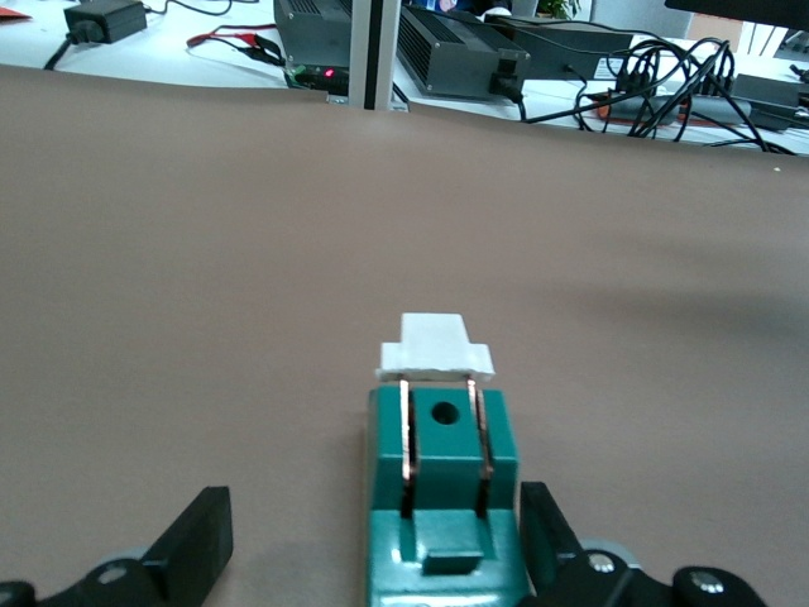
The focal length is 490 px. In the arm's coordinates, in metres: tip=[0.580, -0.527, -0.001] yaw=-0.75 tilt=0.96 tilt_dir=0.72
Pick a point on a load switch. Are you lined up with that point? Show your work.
Load switch: at (443, 469)
Going straight down, the gripper lands at: (377, 494)
Error right in the image ≈ 0.015 m
Error up in the image ≈ -0.010 m (as if seen from straight overhead; perspective puts the point's pixel above the landing spot)
Image right, in the arm's axes = (cos(yaw), sin(yaw)) = (cos(-0.75), sin(-0.75)) = (0.732, -0.682)
Image up, in the arm's axes = (-sin(yaw), cos(yaw)) = (0.682, 0.732)
Move = error right × image right + error up × image up = 0.015 × (0.732, -0.682) + (-0.010) × (0.682, 0.732) = (0.004, -0.018) m
Goal = tip + move = (0.580, -0.527) + (0.004, -0.018) = (0.584, -0.545) m
Length of the move = √(0.004² + (-0.018)²) = 0.018 m
Lined up (within 0.02 m)? 0.018 < 0.02, so yes
